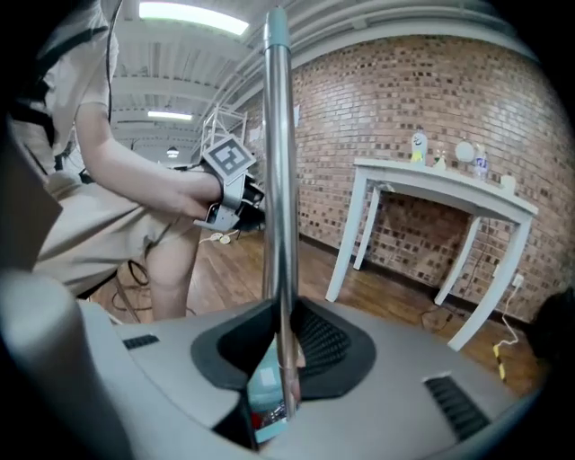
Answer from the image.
- Which lies at the greater depth: point [310, 174] or point [405, 159]?
= point [310, 174]
- How far into the scene is point [389, 314], counting from the camera, in mm? Leave out the unit.
= 610
- Give the depth of point [358, 245] relative to the camera. Measure in mm. Leave out the unit.
= 1123
- What's the camera's distance to point [161, 251], in mm? Leave out the unit.
= 204
- Hey, which is nearer the camera, point [349, 144] or point [304, 151]?
= point [349, 144]
